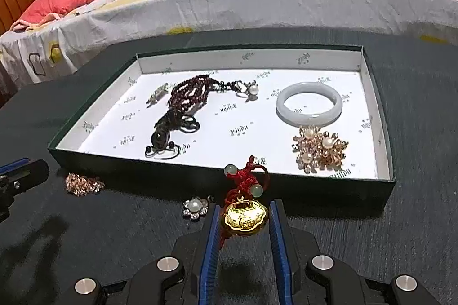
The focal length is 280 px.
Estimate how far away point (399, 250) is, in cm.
15.5
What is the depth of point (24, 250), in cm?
18.7
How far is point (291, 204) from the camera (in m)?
0.197
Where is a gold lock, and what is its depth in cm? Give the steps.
Position in the image: (245, 215)
Edges: (243, 235), (247, 199)
Size in the image = √((247 - 243)² + (235 - 199)²) = 36 px
Real size ≈ 1.7 cm
Depth = focal length × real size / size in the image = 280 × 1.7 / 36 = 13.2 cm
